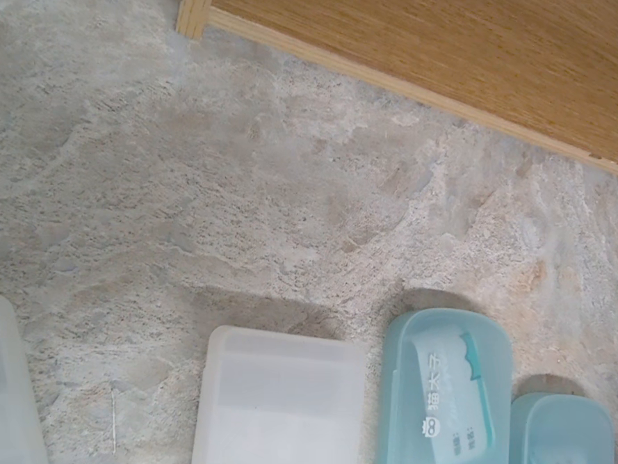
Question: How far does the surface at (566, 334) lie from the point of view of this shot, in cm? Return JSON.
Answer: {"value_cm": 28.4}

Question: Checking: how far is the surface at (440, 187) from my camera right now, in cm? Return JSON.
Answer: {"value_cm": 26.3}

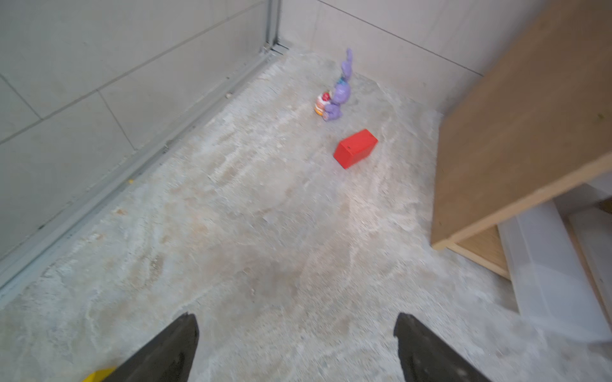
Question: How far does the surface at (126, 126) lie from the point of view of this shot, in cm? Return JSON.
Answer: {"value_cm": 28.3}

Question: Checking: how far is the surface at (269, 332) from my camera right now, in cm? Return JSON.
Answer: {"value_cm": 19.2}

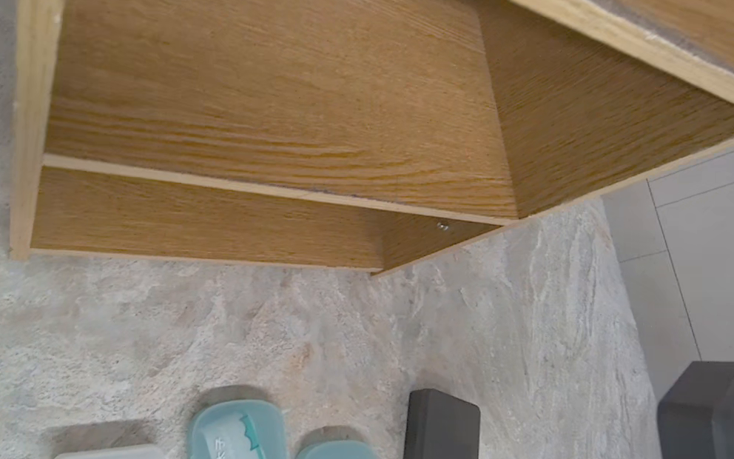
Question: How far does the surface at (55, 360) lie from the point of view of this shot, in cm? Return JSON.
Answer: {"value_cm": 30.9}

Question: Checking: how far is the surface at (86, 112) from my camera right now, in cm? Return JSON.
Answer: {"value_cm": 19.7}

